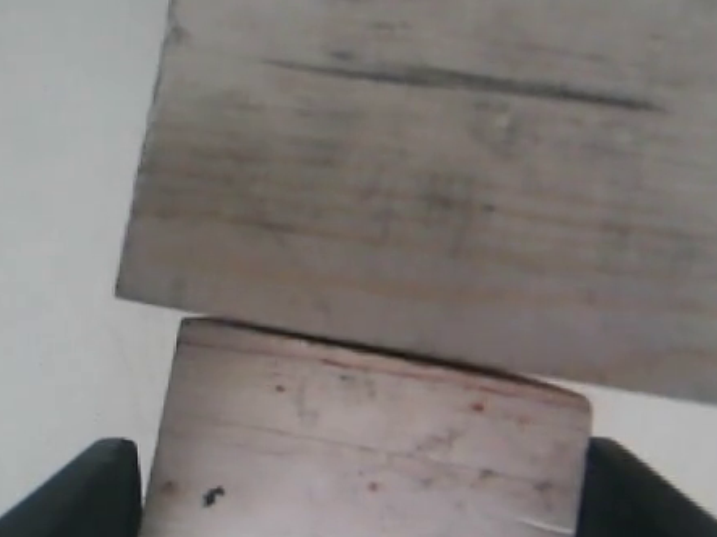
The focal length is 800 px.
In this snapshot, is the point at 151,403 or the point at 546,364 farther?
the point at 151,403

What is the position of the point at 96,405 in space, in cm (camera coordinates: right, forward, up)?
(-5.8, 17.6, -3.0)

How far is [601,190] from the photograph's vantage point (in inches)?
3.80

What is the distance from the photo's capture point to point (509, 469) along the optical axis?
0.104 meters

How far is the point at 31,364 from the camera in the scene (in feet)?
0.583

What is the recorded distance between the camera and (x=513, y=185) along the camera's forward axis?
0.097 m

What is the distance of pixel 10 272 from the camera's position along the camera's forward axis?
0.587 ft

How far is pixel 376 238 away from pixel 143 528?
0.051 metres

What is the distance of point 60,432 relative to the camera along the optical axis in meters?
0.176

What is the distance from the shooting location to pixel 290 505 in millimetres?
105

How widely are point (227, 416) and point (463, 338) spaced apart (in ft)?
0.109

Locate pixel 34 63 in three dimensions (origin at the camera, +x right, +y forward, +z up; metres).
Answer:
(-0.073, 0.181, 0.046)

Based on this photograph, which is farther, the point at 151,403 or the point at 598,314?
the point at 151,403

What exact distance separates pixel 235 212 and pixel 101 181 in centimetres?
9.1

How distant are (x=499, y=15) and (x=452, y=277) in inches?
1.27

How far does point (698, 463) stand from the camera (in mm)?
165

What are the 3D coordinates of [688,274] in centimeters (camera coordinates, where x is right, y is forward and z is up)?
(3.9, 9.6, -0.1)

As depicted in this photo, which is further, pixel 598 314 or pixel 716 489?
pixel 716 489

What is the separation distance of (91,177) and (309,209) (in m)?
0.098

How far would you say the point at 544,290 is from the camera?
9.7 centimetres
